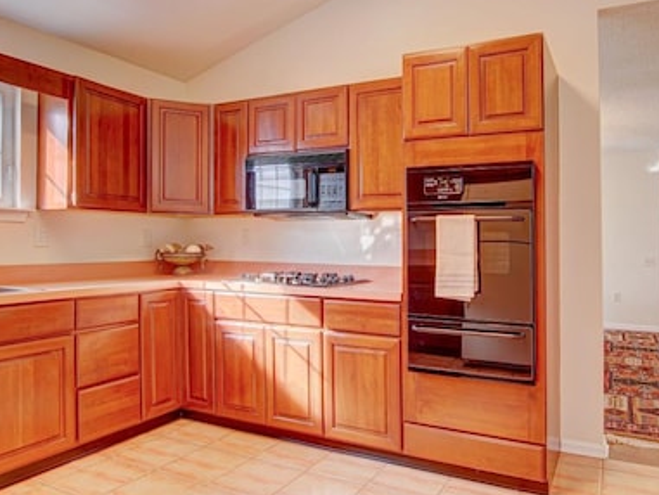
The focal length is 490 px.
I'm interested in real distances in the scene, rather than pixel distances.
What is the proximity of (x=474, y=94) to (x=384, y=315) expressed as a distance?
1216 millimetres

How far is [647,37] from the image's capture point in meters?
2.81

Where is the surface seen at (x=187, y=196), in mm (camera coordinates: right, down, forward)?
(-988, -370, 3661)

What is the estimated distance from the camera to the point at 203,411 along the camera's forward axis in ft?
10.8

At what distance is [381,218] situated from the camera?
3309 millimetres

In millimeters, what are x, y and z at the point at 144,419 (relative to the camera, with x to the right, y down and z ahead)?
(-1086, 1028, 3163)

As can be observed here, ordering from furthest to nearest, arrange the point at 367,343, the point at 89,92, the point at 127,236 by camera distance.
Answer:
the point at 127,236
the point at 89,92
the point at 367,343

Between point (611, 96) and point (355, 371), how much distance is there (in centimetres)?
337

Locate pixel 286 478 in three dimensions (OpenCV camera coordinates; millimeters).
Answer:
(-199, 1150, 2557)

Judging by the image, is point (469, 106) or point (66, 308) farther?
point (66, 308)

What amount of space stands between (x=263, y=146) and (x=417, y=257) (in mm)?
1525

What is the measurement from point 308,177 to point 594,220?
1744mm

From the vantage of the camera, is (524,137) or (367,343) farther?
(367,343)

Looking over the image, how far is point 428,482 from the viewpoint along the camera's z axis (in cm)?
244

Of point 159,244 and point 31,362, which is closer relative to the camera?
point 31,362

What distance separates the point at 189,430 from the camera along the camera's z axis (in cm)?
325

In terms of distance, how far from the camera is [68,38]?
11.0 ft

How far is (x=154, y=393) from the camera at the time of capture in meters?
3.22

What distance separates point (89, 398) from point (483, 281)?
2.21 meters

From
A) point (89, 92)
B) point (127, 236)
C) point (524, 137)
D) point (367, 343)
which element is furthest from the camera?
point (127, 236)

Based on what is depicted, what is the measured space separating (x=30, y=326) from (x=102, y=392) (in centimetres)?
56

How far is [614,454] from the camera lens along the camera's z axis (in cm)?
264

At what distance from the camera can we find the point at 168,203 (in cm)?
359
